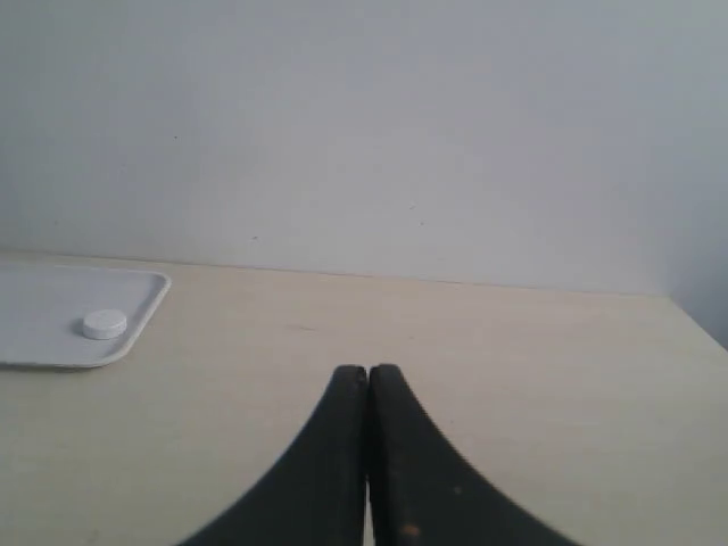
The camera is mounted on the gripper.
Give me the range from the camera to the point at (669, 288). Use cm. 74.5 centimeters
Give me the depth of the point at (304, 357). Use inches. 21.6 inches
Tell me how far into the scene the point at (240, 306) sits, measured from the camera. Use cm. 62.8 centimeters
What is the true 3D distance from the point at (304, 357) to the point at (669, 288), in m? 0.504 meters
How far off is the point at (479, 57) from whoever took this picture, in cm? 61.4 centimeters
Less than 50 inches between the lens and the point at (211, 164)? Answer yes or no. yes
